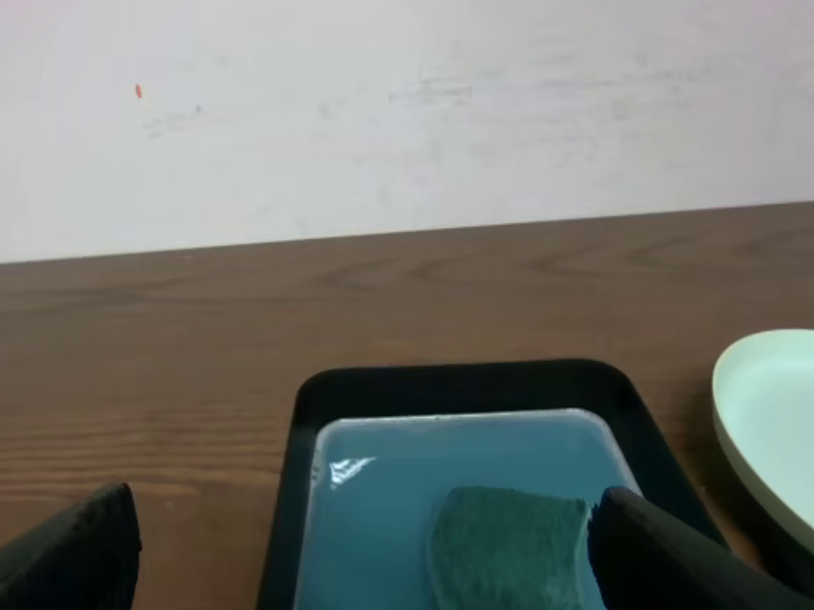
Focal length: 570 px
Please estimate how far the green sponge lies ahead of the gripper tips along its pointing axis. 110 millimetres from the fingertips.
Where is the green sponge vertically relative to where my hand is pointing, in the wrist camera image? Around 122 millimetres down, I think.
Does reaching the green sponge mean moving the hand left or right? My answer: right.
